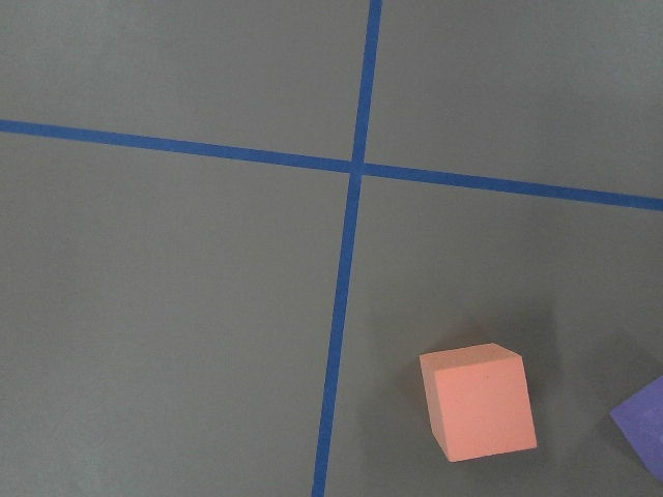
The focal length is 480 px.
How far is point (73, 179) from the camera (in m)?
0.39
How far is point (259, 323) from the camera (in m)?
0.38
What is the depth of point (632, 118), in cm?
38.4
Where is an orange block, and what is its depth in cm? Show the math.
Position in the image: (478, 400)
Endpoints: (469, 347), (487, 456)
Size in the image = sqrt((487 - 469)^2 + (456 - 347)^2) = 110 px
Actual size: about 7.7 cm
Depth = focal length * actual size / size in the image = 480 * 7.7 / 110 = 33.6 cm
